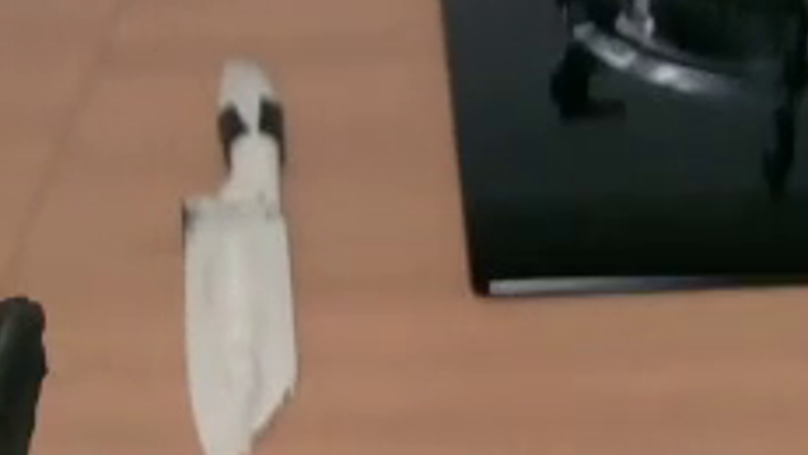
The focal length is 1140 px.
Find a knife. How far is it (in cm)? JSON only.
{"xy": [232, 222], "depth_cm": 45.5}
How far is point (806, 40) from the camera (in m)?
0.564
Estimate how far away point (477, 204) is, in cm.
47.6
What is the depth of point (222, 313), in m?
0.419
